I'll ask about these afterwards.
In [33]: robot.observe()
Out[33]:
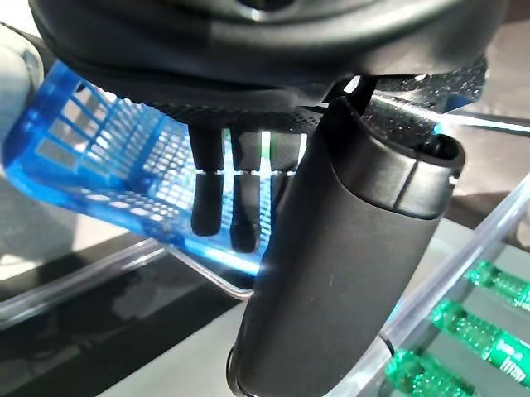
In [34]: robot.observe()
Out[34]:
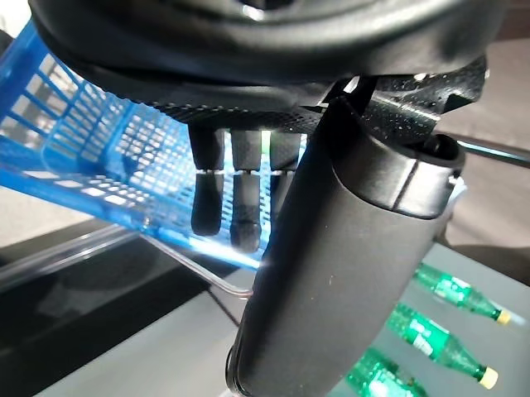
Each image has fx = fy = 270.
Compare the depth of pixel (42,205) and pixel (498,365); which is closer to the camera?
pixel (42,205)

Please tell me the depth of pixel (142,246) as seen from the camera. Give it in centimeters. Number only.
61.4

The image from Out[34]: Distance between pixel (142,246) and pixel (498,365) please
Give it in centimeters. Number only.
90.6

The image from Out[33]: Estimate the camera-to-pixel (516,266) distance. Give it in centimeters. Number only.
81.6

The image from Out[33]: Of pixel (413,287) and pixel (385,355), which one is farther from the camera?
pixel (413,287)

